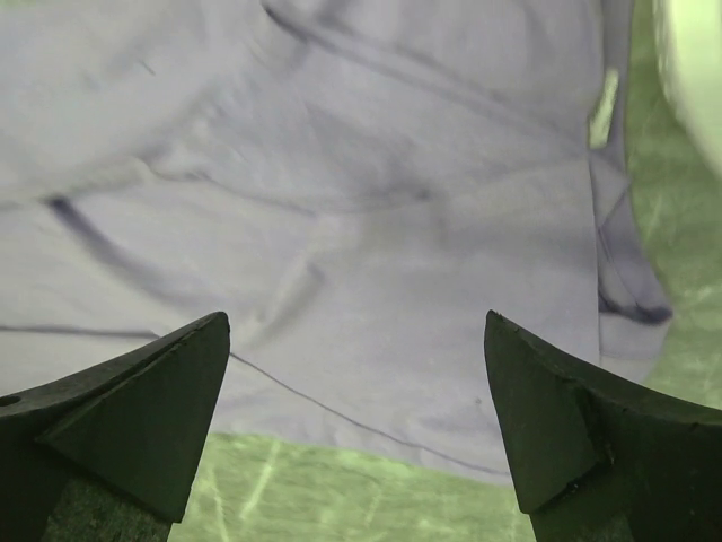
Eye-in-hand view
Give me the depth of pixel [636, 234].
21.4 cm.

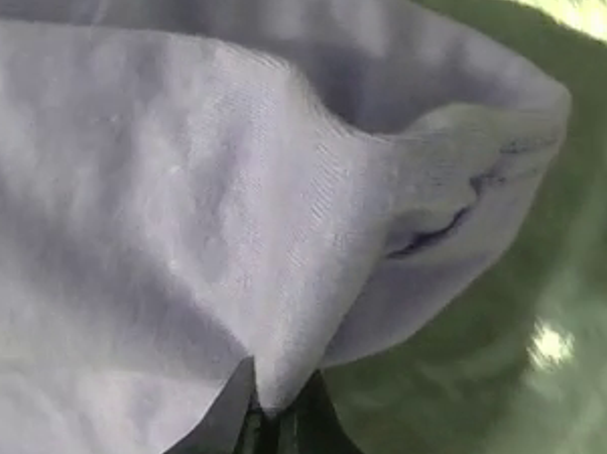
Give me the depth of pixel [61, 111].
16.2 cm.

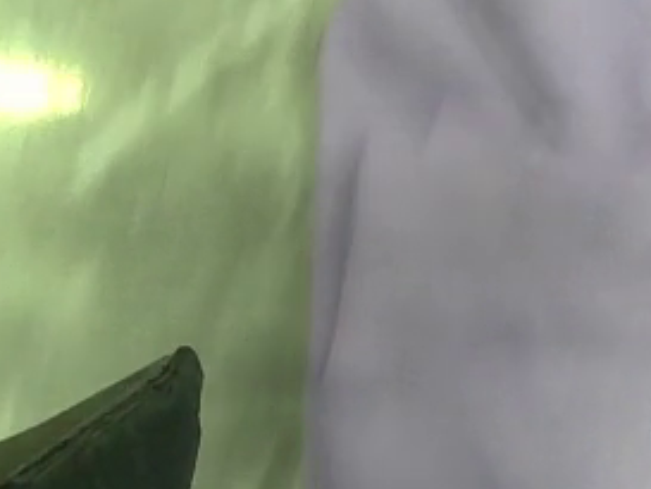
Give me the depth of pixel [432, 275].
24.4 cm.

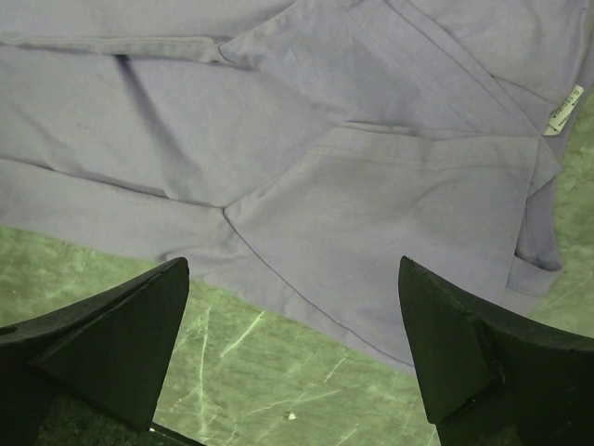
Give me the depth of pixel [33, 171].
31.8 cm.

